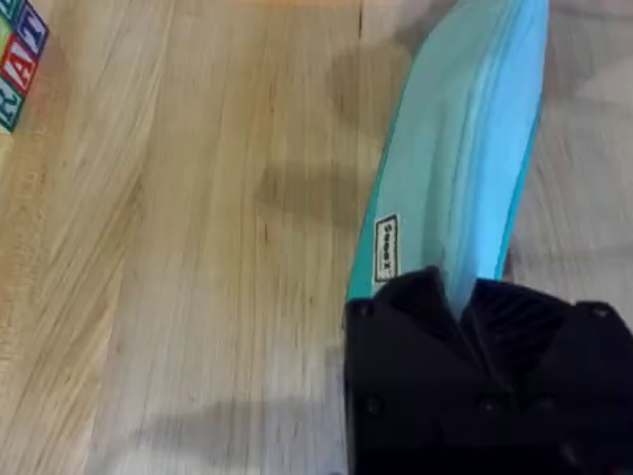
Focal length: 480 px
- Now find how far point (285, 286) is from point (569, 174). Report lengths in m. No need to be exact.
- 0.19 m.
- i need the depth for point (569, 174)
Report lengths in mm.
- 294 mm.
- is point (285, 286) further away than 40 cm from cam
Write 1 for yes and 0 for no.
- 0
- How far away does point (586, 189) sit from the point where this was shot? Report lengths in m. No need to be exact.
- 0.29 m.
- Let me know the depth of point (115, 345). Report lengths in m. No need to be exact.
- 0.27 m.
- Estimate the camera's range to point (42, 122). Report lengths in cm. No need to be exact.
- 33 cm.
